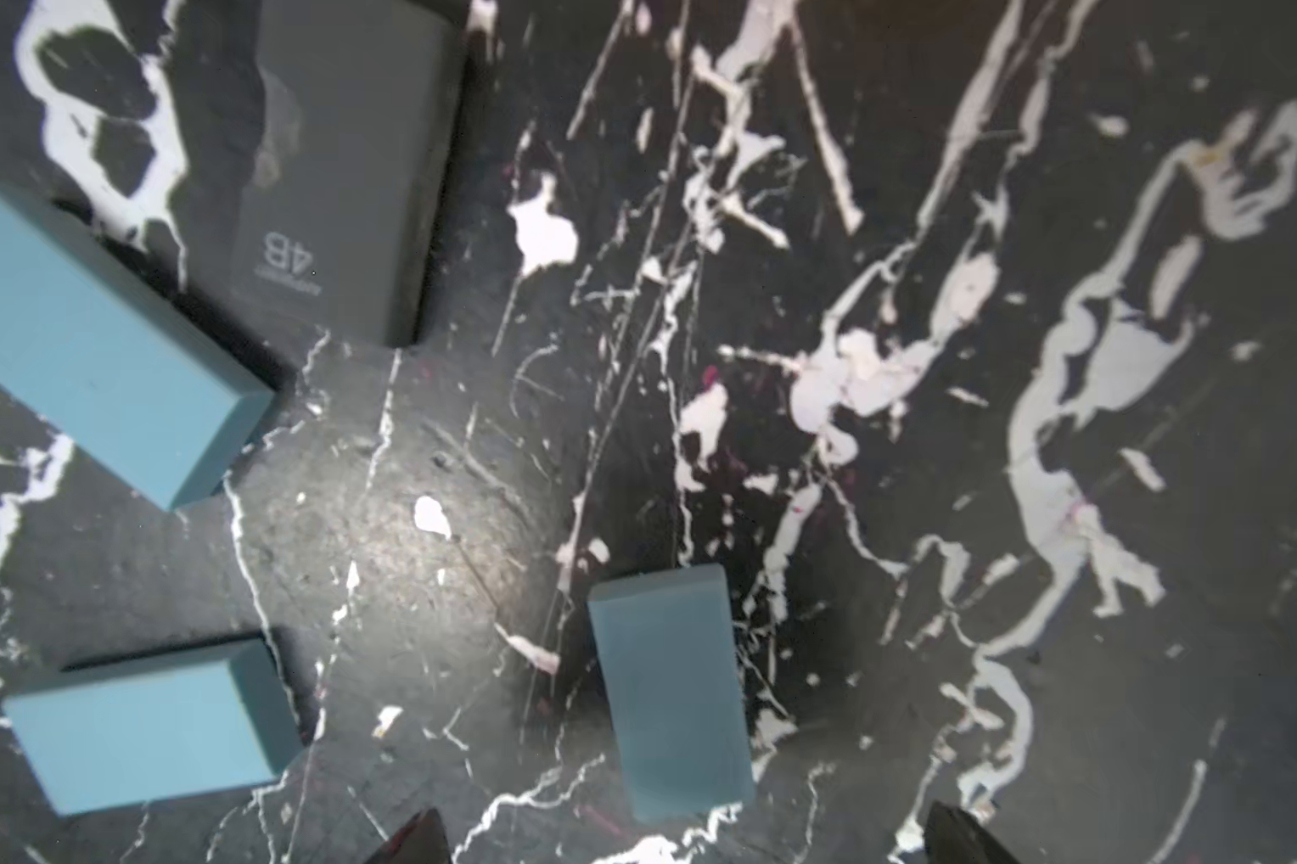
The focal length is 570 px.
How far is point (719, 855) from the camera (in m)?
0.126
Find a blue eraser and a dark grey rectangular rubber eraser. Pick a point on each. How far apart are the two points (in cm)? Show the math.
Blue eraser: at (25, 296), depth ≈ 8.7 cm
Dark grey rectangular rubber eraser: at (358, 58), depth ≈ 8.0 cm
Gap in the image plane ≈ 6.2 cm
Depth gap = 8.7 - 8.0 = 0.7 cm
Straight-line distance = √(gap in the image plane² + depth gap²) = √(6.2² + 0.7²) = 6.2 cm
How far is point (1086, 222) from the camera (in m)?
0.095
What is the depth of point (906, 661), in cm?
11.4
